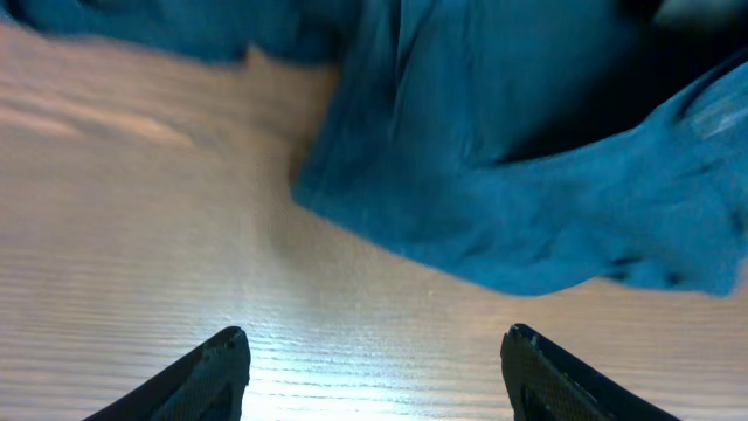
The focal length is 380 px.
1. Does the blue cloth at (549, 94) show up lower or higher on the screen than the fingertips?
higher
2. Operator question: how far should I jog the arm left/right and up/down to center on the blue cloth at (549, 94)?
12 cm right / 3 cm up
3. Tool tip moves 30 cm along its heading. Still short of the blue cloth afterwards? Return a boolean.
false
